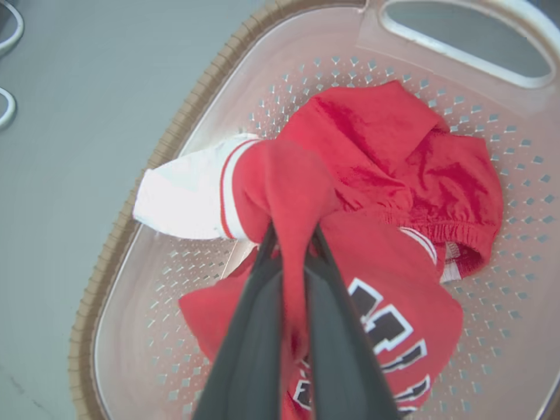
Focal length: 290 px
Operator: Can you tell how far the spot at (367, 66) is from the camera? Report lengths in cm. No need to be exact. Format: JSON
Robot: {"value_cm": 19}
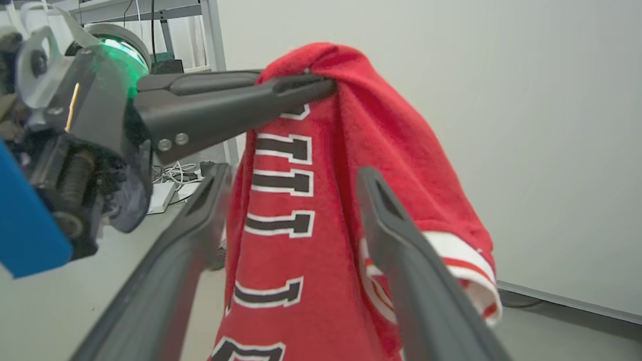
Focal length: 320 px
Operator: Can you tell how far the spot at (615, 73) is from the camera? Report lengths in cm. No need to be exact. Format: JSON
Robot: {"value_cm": 48}
